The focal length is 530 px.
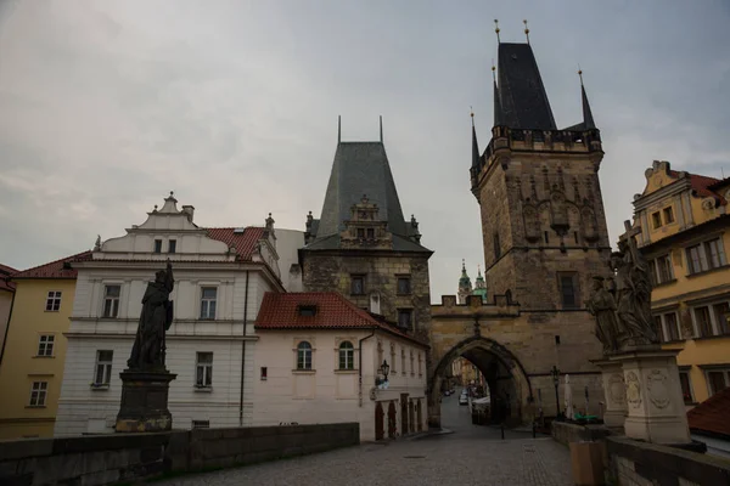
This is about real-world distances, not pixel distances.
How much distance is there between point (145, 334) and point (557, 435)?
12.7 metres

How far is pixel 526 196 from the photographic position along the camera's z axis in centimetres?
3691

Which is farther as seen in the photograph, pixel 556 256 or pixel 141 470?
pixel 556 256

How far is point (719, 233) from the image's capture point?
2006cm

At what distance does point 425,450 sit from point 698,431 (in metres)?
9.17

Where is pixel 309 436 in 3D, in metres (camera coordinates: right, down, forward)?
(-1.53, 5.35, 14.57)

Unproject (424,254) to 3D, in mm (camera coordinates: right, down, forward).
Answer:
(3677, 720, 32906)

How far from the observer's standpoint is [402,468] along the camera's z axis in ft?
37.9

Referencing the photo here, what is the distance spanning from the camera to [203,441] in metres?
10.1

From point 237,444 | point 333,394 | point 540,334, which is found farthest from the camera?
point 540,334

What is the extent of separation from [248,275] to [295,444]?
11.2m

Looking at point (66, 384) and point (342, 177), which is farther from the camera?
point (342, 177)

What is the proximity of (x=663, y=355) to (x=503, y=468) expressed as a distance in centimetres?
458

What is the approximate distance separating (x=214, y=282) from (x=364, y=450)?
10700 millimetres

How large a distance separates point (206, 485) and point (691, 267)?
20856mm

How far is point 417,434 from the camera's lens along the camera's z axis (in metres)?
27.0

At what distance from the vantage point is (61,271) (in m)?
29.1

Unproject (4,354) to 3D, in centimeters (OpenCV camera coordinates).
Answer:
(-1901, 587, 2783)

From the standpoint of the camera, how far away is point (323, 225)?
36.1m

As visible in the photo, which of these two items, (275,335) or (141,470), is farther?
(275,335)

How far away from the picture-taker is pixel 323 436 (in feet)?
51.2

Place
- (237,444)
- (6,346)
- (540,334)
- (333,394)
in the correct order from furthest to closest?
(540,334), (6,346), (333,394), (237,444)

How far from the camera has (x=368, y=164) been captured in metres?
38.8
